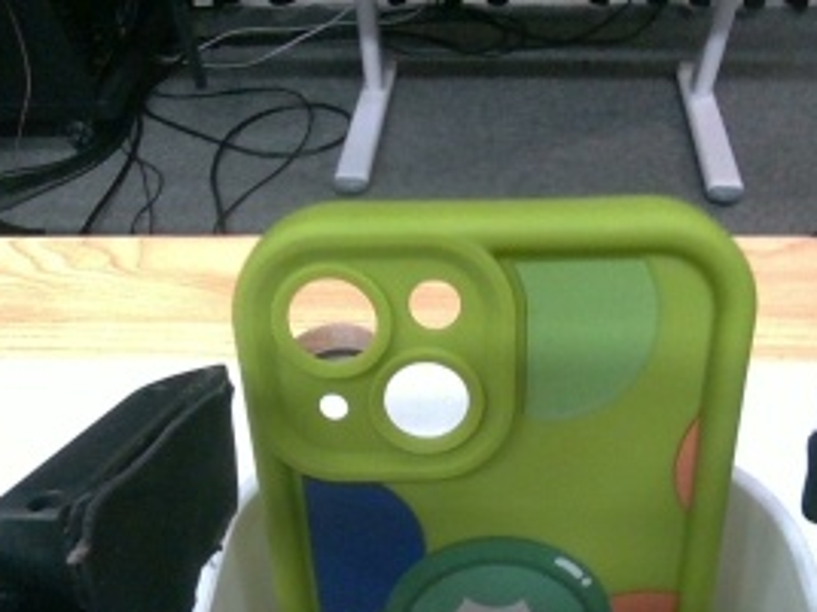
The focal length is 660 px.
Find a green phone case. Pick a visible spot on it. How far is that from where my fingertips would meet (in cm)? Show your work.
Where the fingertips would meet: pixel (505, 402), depth ≈ 11.2 cm
Green phone case: pixel (501, 458), depth ≈ 10.7 cm
Forward = object depth - fingertip depth = 10.7 - 11.2 = -0.5 cm
Right of the fingertips ≈ -0.1 cm
Down from the fingertips ≈ 0.9 cm
Distance = √(forward² + right² + down²) = √((-0.5)² + (-0.1)² + 0.9²) = 1.0 cm
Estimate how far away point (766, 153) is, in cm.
144.5
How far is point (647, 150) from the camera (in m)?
1.47
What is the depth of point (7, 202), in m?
1.35
